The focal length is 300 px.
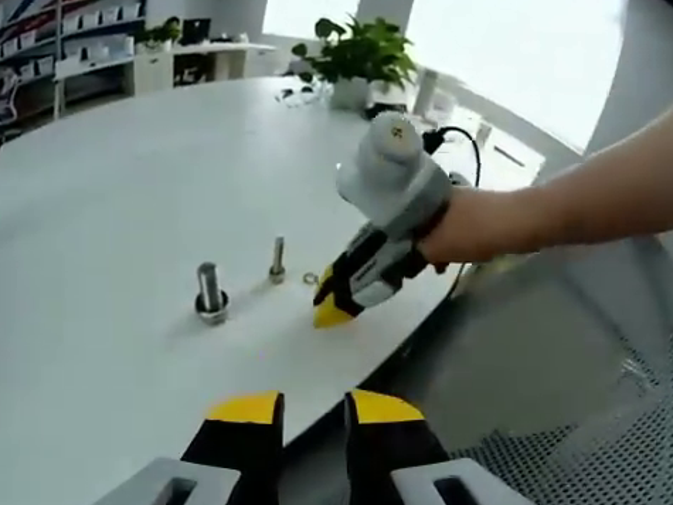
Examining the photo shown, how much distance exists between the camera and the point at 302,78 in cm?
87.6

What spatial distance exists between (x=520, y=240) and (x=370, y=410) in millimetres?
183

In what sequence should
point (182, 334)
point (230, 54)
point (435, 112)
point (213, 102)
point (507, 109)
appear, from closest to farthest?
point (182, 334), point (213, 102), point (435, 112), point (507, 109), point (230, 54)

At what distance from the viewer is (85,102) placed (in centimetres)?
283.0

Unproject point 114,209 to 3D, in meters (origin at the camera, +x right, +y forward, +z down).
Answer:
(-0.351, 0.379, -0.072)

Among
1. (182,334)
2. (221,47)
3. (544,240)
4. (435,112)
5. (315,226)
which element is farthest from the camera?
(221,47)

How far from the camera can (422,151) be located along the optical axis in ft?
0.66

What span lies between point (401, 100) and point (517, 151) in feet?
2.44

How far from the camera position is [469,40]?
6.540 feet

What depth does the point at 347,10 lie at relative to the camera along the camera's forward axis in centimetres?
267.1

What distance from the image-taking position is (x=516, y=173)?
981 millimetres

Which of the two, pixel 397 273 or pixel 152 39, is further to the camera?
pixel 152 39

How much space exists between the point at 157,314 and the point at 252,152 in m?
0.42

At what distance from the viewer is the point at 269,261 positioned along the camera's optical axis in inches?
14.67

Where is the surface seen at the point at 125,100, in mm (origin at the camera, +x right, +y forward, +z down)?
(-762, 800, -576)

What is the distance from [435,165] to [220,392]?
262mm

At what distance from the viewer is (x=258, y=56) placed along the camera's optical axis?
2.88m

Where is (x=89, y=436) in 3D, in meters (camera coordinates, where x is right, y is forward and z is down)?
(-0.217, 0.161, 0.165)

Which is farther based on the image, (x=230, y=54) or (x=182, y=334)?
(x=230, y=54)

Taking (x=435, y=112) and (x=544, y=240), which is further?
(x=435, y=112)

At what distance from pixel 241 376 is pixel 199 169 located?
0.41m

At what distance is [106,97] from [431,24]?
14.297 feet

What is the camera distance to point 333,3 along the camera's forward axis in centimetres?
271.2
